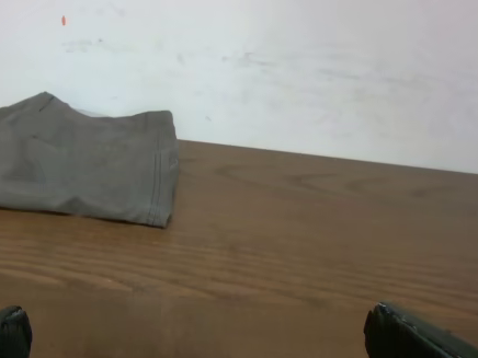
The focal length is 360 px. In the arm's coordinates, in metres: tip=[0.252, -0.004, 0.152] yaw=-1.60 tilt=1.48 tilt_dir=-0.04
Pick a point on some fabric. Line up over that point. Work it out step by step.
Fabric: pixel (36, 158)
Where the gripper would land: below the image
Offset right in the image ≈ -0.180 m
Offset up in the image ≈ 0.326 m
Image right, in the arm's axes = (cos(yaw), sin(yaw)) = (cos(-1.60), sin(-1.60)) = (-0.029, -1.000)
Image up, in the arm's axes = (-sin(yaw), cos(yaw)) = (1.000, -0.029)
Move = offset right · image right + offset up · image up = -0.180 · (-0.029, -1.000) + 0.326 · (1.000, -0.029) = (0.331, 0.171) m
Target = tip + move = (0.252, -0.004) + (0.331, 0.171) = (0.583, 0.167) m
Length of the move = √(0.331² + 0.171²) = 0.373 m
Lined up to begin with (within 0.02 m)? 0.373 ≥ 0.02, so no
